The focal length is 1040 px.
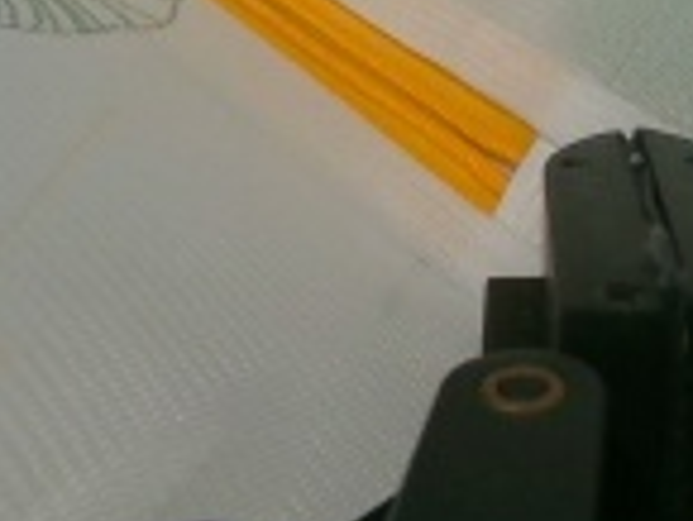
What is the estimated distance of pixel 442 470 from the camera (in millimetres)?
61

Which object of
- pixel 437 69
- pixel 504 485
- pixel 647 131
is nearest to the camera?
pixel 504 485

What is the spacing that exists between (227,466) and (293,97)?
0.05m

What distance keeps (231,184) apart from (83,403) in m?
0.03

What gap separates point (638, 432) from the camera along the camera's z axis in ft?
0.24

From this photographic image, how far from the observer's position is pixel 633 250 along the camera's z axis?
7.7 cm

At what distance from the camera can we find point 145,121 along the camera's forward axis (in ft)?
0.49

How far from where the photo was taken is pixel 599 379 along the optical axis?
0.07 m

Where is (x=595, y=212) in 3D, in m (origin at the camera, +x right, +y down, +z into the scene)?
(0.020, -0.004, 0.082)

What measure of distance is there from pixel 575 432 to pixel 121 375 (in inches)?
3.04

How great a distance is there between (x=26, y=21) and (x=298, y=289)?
0.09 metres

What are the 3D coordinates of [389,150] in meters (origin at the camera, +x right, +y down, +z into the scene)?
(0.005, -0.013, 0.119)

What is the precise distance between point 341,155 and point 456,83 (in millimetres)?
17

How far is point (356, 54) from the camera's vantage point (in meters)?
0.13

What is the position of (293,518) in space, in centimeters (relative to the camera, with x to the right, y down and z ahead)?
(-0.4, 2.5, 10.6)

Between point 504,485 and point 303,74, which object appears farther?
point 303,74

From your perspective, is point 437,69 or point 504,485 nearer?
point 504,485

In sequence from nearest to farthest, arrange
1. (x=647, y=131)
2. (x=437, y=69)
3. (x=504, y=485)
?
(x=504, y=485) → (x=647, y=131) → (x=437, y=69)

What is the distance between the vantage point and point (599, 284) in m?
0.07

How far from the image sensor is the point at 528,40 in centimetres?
11.1

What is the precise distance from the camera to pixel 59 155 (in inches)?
6.25

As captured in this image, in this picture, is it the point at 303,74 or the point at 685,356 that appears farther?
the point at 303,74

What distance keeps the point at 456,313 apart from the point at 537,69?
0.03 meters
